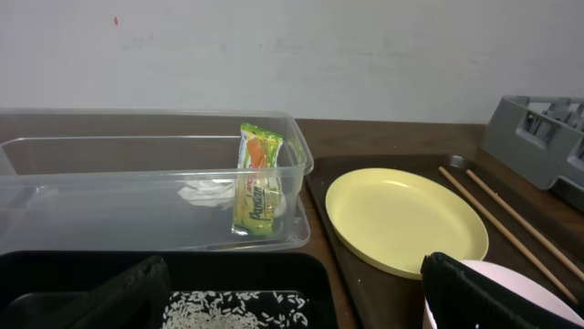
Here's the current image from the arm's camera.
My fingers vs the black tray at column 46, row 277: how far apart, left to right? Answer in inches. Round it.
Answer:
8in to the left.
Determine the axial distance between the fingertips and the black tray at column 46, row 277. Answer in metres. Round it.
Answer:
The black tray at column 46, row 277 is 0.10m ahead.
